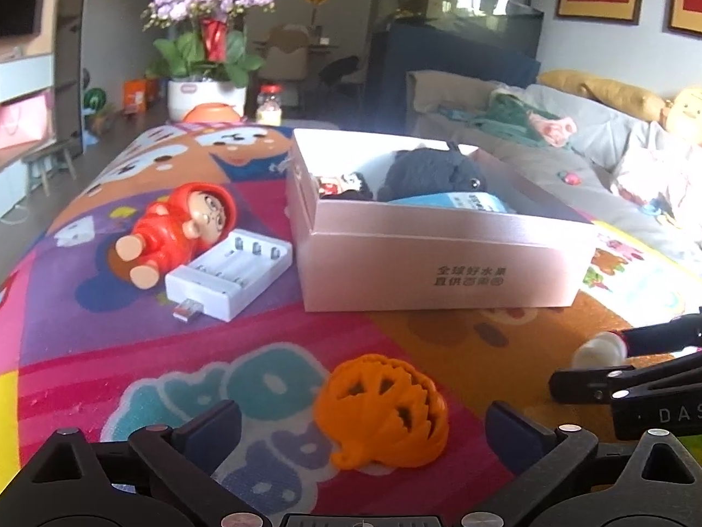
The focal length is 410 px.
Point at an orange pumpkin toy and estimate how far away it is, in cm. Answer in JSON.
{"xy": [384, 409], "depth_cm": 15.2}
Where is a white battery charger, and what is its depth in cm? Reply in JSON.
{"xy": [229, 276], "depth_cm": 23.4}
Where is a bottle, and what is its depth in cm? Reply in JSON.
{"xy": [599, 351], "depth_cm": 20.0}
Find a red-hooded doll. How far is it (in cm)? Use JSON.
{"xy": [180, 226], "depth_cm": 22.9}
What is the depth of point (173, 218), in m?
0.23
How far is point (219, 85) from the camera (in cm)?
101.4
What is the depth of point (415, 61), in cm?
193.6
